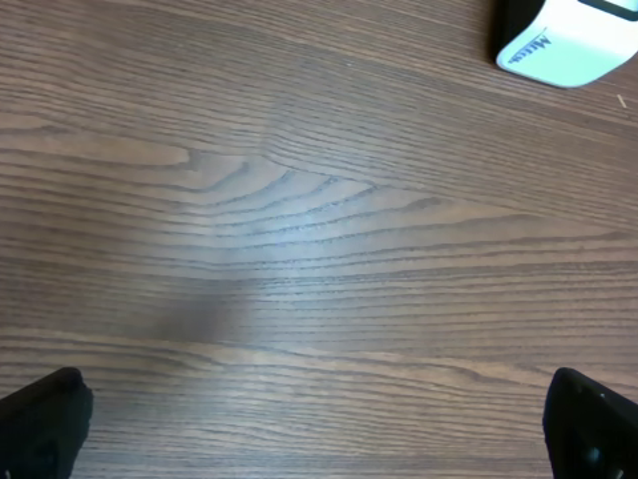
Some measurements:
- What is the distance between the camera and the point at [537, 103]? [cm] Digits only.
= 36.0
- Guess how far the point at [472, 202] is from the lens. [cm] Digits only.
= 33.8
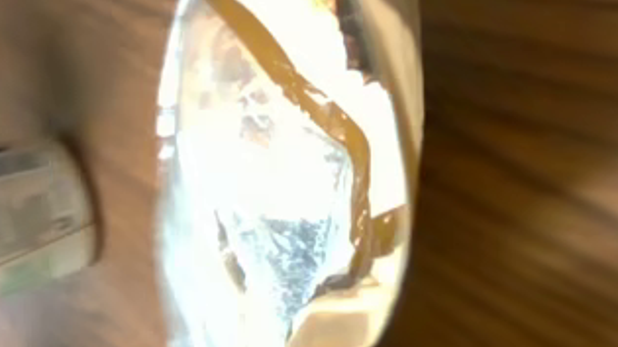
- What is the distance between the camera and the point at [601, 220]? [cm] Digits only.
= 11.5
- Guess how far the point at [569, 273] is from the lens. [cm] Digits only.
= 12.2
